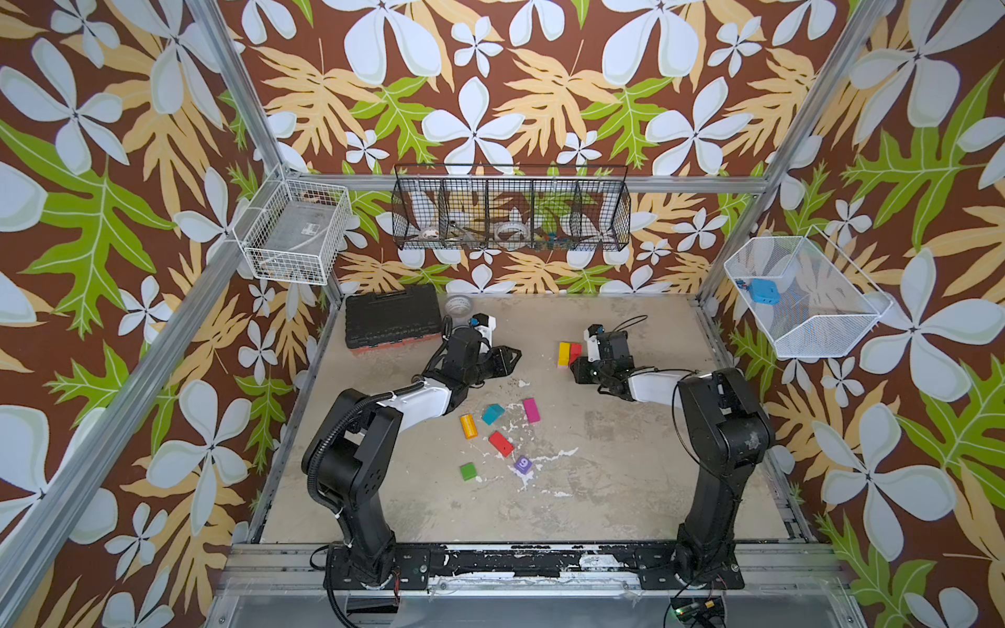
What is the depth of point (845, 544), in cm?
74.9
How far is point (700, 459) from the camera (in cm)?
56.2
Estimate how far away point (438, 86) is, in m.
0.792
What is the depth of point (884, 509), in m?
0.659
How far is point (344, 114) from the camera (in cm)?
83.9
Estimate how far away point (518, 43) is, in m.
0.734
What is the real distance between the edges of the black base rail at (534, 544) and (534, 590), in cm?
7.8
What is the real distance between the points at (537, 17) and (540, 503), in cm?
96.0
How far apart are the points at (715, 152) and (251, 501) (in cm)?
132.6
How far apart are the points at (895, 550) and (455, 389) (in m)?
0.791
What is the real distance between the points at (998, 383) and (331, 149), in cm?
123.2
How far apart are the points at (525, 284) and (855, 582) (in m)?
1.008
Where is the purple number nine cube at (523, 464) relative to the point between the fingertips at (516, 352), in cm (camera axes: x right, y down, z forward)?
1.4, 25.2, -4.8
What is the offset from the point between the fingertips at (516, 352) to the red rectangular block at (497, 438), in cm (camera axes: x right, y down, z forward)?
-4.7, 21.1, 1.4
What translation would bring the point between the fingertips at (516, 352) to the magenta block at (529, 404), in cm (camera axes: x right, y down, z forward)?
3.5, 13.6, 6.8
